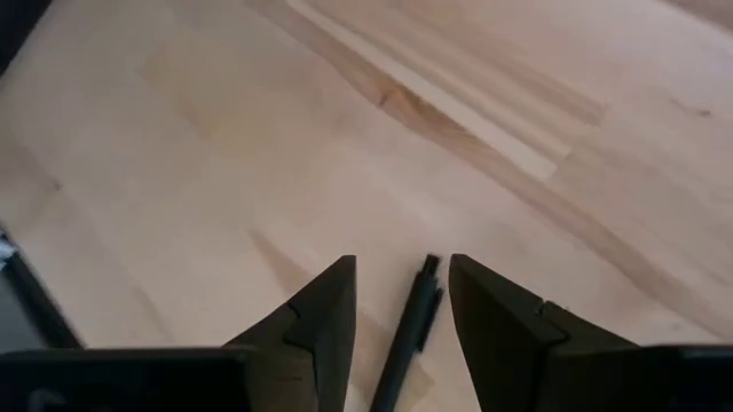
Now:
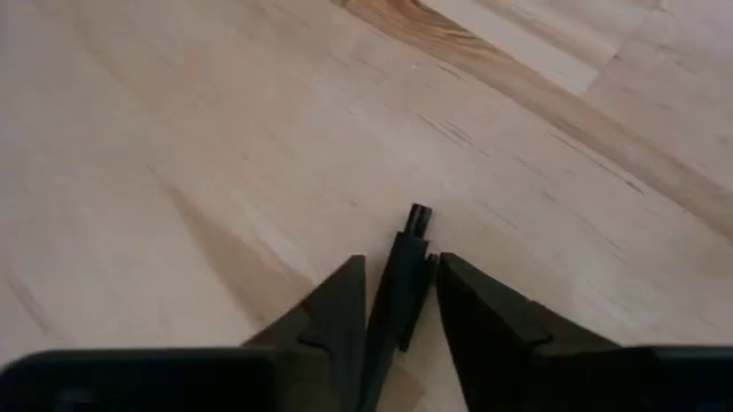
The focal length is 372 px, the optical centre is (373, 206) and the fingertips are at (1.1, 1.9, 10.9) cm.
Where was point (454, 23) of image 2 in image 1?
[458, 125]
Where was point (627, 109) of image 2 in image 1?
[574, 192]
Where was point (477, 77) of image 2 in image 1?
[473, 165]
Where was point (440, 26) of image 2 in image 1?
[448, 127]
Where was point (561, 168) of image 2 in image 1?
[530, 229]
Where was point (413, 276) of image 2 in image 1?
[428, 303]
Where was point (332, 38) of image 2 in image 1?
[373, 128]
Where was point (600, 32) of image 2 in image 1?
[560, 139]
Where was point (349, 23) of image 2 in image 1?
[385, 119]
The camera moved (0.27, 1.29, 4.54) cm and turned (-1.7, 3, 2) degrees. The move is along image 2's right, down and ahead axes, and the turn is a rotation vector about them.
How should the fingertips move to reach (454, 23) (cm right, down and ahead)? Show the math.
Match in image 1: (458, 125)
Lens distortion: small
Corrected for the turn = (458, 125) rotated by (1.7, -3, -2) degrees = (435, 112)
Shift in y = 112 − 23 = 89 px
Pixels from centre = 112 − 206 = -94 px
Depth = (focal length × move down − pixels from centre × move ahead) ÷ shift = (372 × 1.29 − (-94) × 4.54) ÷ 89 = (479.88 − (-426.76)) ÷ 89 = 906.64 ÷ 89 = 10.2 cm
Right of the camera = (x − centre x) × depth ÷ focal length = (454 − 373) × 10.2 ÷ 372 = 2.2 cm
Down from the camera = (y − centre y) × depth ÷ focal length = (23 − 206) × 10.2 ÷ 372 = -5.0 cm
From the fingertips = (right, down, depth) − fingertips = (2.2, -5.0, 10.2) − (1.1, 1.9, 10.9) = (1.1, -6.9, -0.7) cm
Would closing now pinch that exact spot? no
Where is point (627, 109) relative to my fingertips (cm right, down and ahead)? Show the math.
Match in image 1: (574, 192)
Lens distortion: small
Corrected for the turn = (574, 192) rotated by (1.7, -3, -2) degrees = (549, 175)
Shift in x = 549 − 627 = -78 px
Pixels from centre = 549 − 373 = 176 px
Depth = (focal length × move right − pixels from centre × move ahead) ÷ shift = (372 × 0.27 − 176 × 4.54) ÷ (-78) = (100.44 − 799.04) ÷ (-78) = -698.6 ÷ (-78) = 9.0 cm
Right of the camera = (x − centre x) × depth ÷ focal length = (627 − 373) × 9.0 ÷ 372 = 6.1 cm
Down from the camera = (y − centre y) × depth ÷ focal length = (109 − 206) × 9.0 ÷ 372 = -2.3 cm
From the fingertips = (right, down, depth) − fingertips = (6.1, -2.3, 9.0) − (1.1, 1.9, 10.9) = (5.0, -4.2, -1.9) cm
Would closing now pinch that exact spot? no
